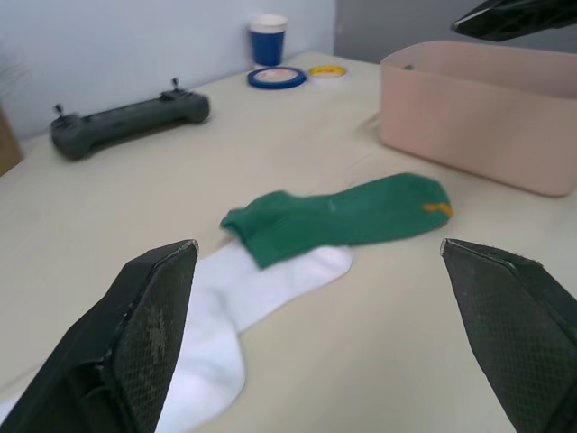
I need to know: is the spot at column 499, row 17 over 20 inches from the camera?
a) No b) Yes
a)

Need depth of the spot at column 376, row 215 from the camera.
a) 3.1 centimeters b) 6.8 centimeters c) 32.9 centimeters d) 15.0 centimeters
c)

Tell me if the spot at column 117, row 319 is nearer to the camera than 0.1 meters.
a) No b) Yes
b)

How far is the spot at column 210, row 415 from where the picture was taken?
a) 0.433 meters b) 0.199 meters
b)

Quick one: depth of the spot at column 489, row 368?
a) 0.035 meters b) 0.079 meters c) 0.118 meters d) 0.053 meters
b)

